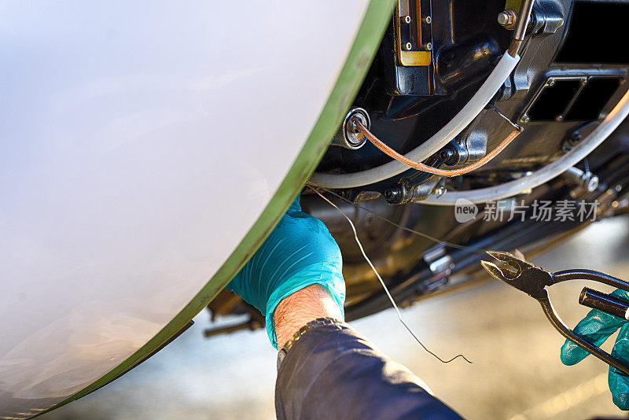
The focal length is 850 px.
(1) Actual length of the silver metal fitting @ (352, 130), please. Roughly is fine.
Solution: 47mm
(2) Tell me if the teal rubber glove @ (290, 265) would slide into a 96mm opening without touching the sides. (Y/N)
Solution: N
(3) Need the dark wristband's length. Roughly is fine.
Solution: 68mm
